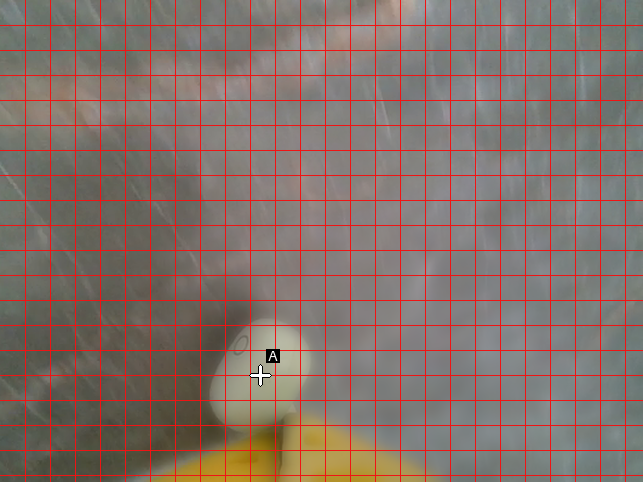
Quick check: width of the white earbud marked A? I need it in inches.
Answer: Around 0.6 inches
